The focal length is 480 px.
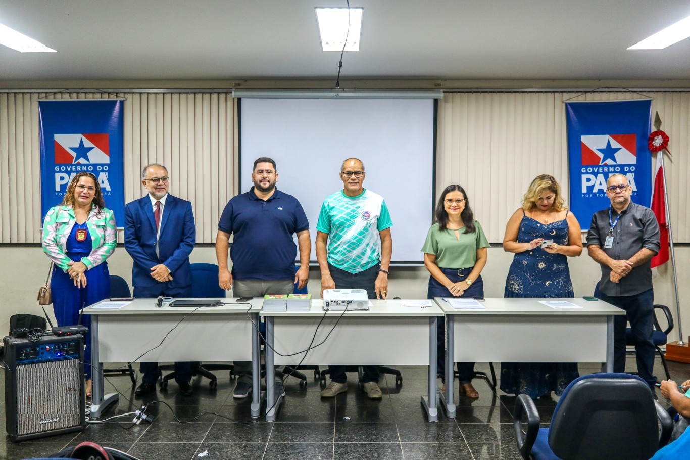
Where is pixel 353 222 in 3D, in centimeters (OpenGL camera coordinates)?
(7, 6, -356)

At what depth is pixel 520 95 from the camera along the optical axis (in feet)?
15.7

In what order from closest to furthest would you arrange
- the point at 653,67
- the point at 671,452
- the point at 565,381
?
the point at 671,452 → the point at 565,381 → the point at 653,67

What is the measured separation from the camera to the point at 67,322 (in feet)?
11.4

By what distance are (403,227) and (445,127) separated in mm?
1090

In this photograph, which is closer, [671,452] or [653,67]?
[671,452]

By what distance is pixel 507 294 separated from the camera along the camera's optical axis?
3605mm

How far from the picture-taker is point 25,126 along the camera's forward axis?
4812 millimetres

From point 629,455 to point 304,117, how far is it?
12.7ft

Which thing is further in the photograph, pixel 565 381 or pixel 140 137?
pixel 140 137

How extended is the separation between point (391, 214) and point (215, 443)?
272 centimetres

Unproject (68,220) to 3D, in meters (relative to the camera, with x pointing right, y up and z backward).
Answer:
(-2.00, 0.07, -3.46)

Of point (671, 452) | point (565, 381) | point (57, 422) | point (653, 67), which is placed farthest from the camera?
point (653, 67)

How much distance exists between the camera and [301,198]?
15.8 feet

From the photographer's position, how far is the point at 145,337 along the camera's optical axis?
315 cm

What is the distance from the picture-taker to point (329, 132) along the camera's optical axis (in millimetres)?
4766

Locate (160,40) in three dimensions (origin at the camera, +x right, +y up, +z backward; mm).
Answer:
(-1417, 1452, -3682)

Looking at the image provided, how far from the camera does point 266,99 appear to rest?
472cm

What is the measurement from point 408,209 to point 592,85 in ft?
7.27

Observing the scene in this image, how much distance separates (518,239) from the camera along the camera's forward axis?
3535 millimetres

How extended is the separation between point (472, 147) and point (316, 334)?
8.84 ft

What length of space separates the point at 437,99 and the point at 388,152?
0.71 m

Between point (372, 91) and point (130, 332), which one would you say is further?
point (372, 91)
